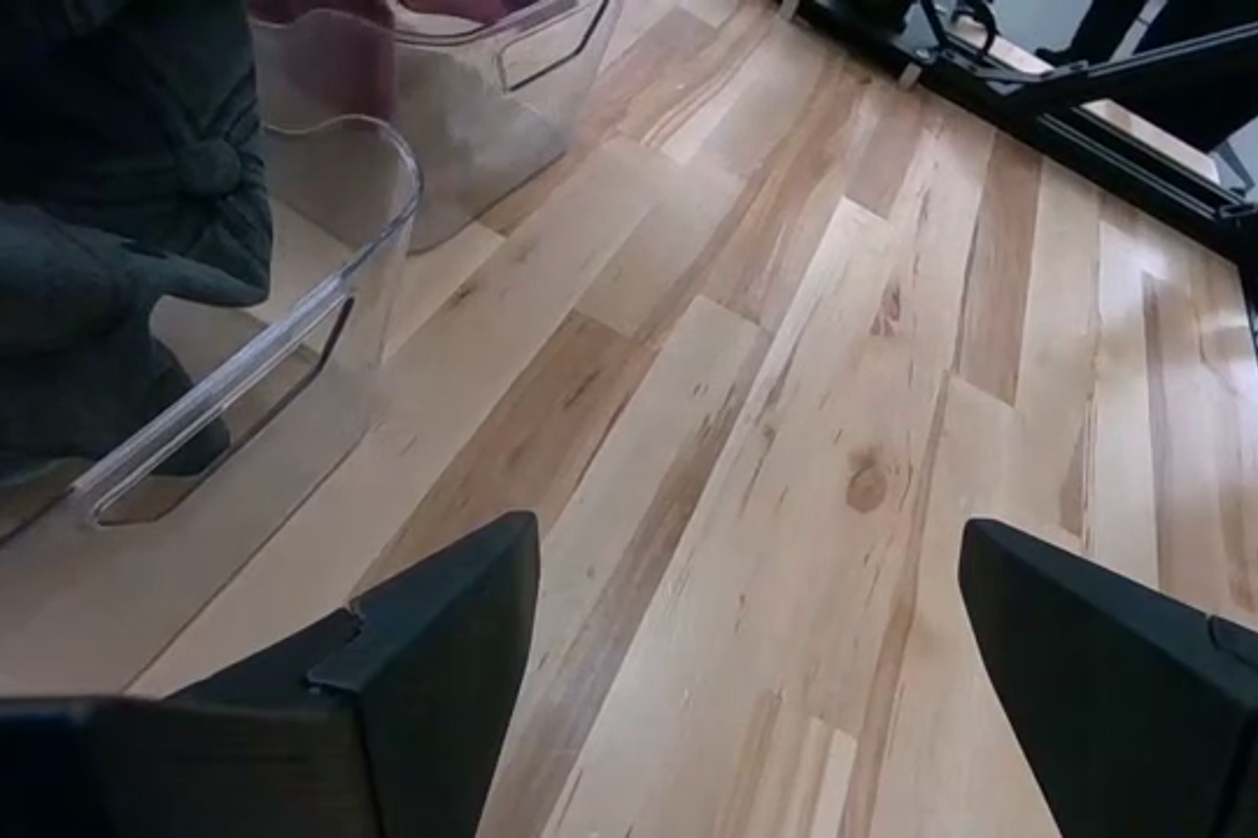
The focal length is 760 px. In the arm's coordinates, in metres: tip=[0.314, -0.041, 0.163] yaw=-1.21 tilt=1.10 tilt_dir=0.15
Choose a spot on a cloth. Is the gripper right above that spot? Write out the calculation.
Cloth: at (108, 189)
Where the gripper would land: (536, 817)
Gap right in the picture ≈ -0.155 m
Gap up in the picture ≈ 0.127 m
Picture right, in the arm's axes = (cos(yaw), sin(yaw)) = (cos(-1.21), sin(-1.21)) = (0.353, -0.936)
Picture up, in the arm's axes = (-sin(yaw), cos(yaw)) = (0.936, 0.353)
Move = gap right * picture right + gap up * picture up = -0.155 * (0.353, -0.936) + 0.127 * (0.936, 0.353) = (0.064, 0.190) m
Target = tip + move = (0.314, -0.041) + (0.064, 0.190) = (0.378, 0.149) m
Length of the move = sqrt(0.064^2 + 0.190^2) = 0.200 m
Lined up (within 0.02 m)? 0.200 >= 0.02, so no
